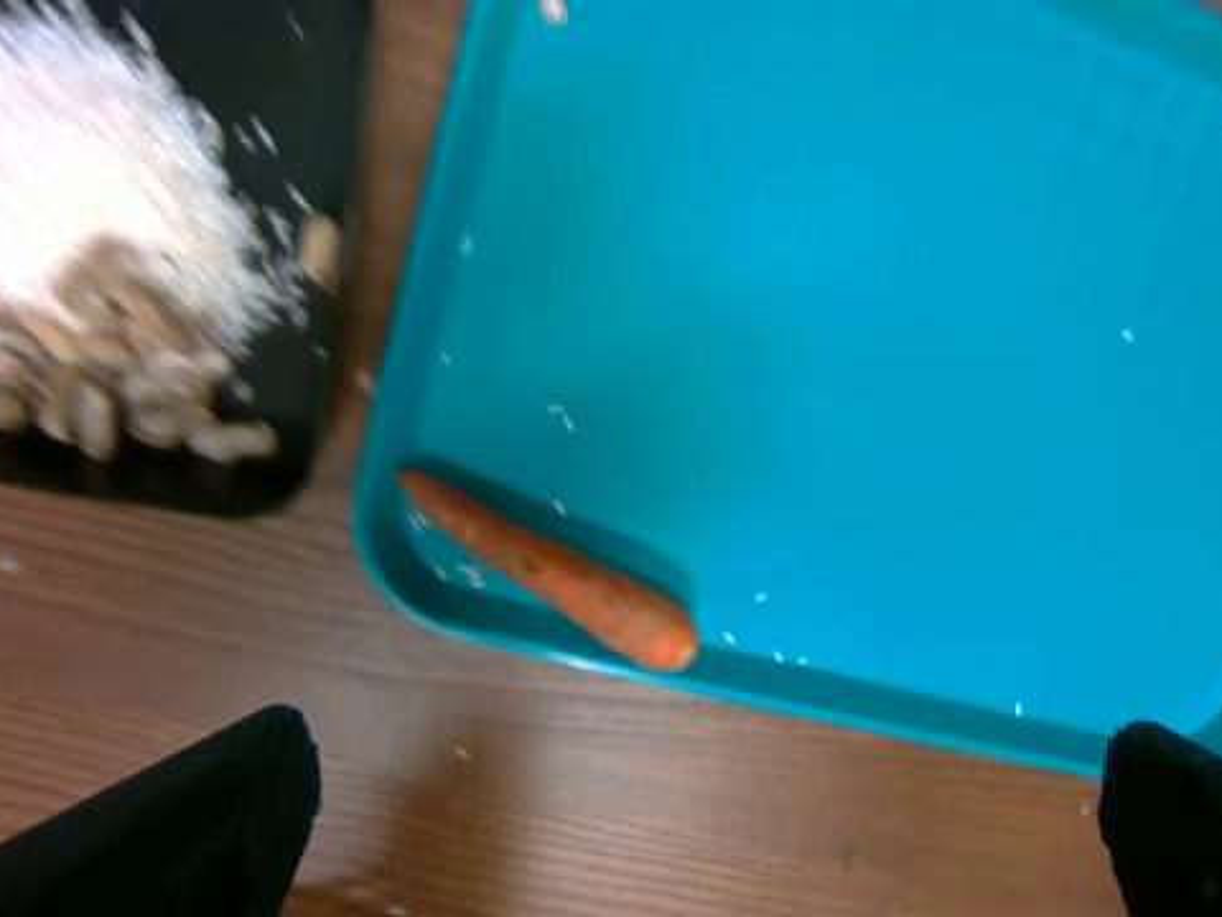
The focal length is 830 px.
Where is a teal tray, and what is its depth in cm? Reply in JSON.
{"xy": [966, 304], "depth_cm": 32.5}
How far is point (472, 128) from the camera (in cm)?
27.8
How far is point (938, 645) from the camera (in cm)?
36.1
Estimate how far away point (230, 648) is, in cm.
31.6
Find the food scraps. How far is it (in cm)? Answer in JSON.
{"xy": [72, 255], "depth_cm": 27.0}
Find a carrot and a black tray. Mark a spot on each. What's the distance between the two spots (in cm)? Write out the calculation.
Carrot: pixel (553, 566), depth: about 30.4 cm
Black tray: pixel (334, 128), depth: about 27.6 cm
Difference across the image: about 16.5 cm
Depth difference = 30.4 - 27.6 = 2.8 cm
Distance = sqrt(difference across the image^2 + depth difference^2) = sqrt(16.5^2 + 2.8^2) = 16.7 cm
